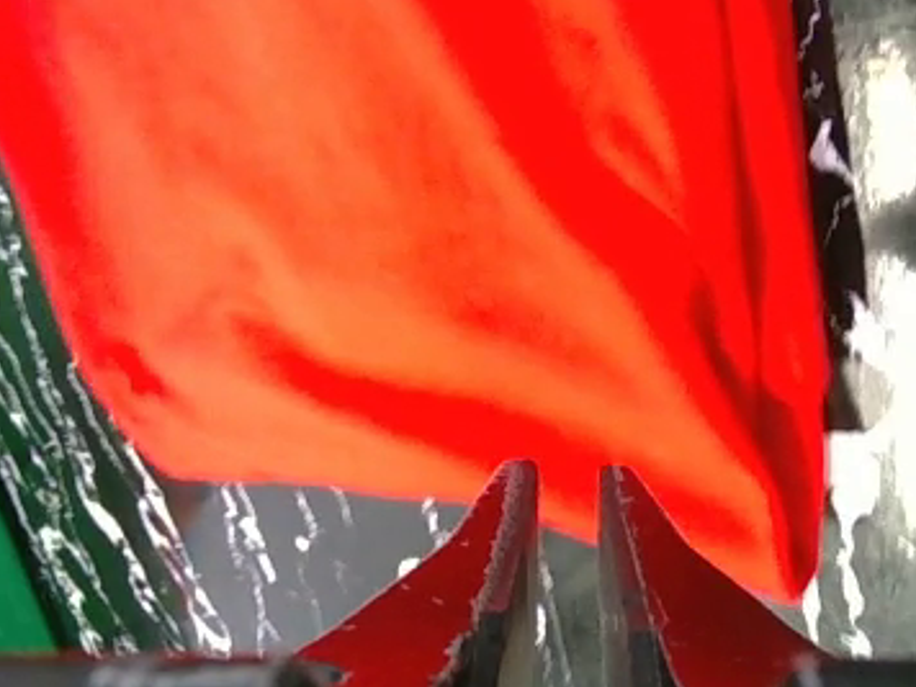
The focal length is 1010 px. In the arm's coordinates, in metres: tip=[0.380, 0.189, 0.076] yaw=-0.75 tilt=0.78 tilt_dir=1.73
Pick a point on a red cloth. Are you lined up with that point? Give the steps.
Red cloth: pixel (374, 39)
Spot straight below the gripper: (747, 361)
Error right in the image ~ -0.084 m
Error up in the image ~ 0.054 m
Image right, in the arm's axes = (cos(yaw), sin(yaw)) = (cos(-0.75), sin(-0.75)) = (0.732, -0.682)
Image up, in the arm's axes = (-sin(yaw), cos(yaw)) = (0.682, 0.732)
Move = error right * image right + error up * image up = -0.084 * (0.732, -0.682) + 0.054 * (0.682, 0.732) = (-0.025, 0.097) m
Target = tip + move = (0.380, 0.189) + (-0.025, 0.097) = (0.355, 0.286) m
Length of the move = sqrt((-0.025)**2 + 0.097**2) = 0.100 m
Lined up (within 0.02 m)? 0.100 >= 0.02, so no
